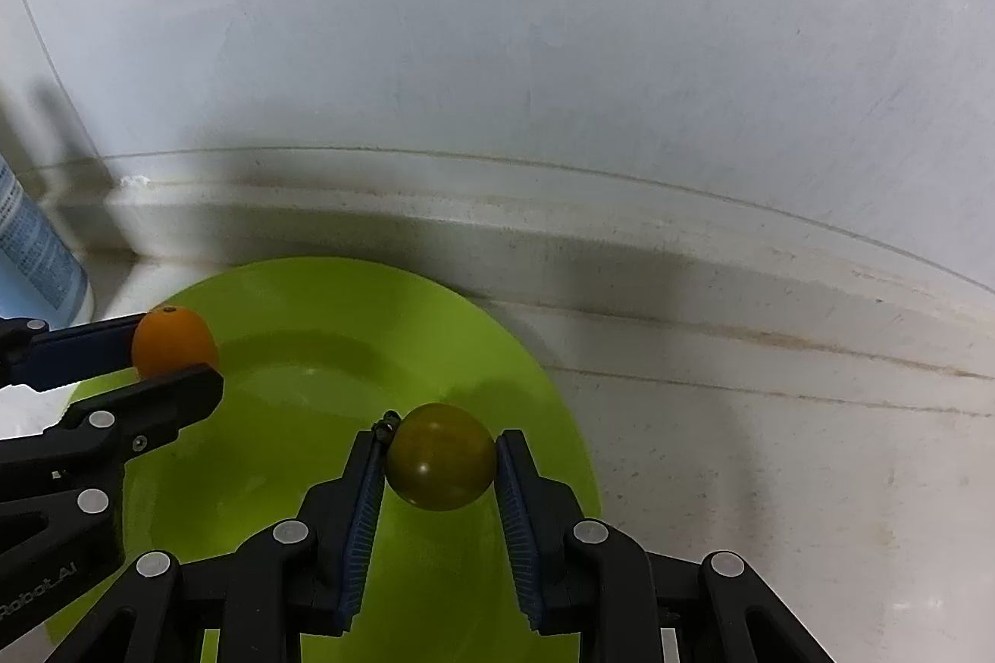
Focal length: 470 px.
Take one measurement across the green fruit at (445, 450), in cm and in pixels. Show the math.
Physical size ≈ 2.7 cm
Endpoints: (418, 507), (466, 410)
Size in pixels = √((466 − 418)² + (507 − 410)²) = 108 px
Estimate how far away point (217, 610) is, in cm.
6.0
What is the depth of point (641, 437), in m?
0.165
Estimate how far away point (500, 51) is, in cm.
12.6
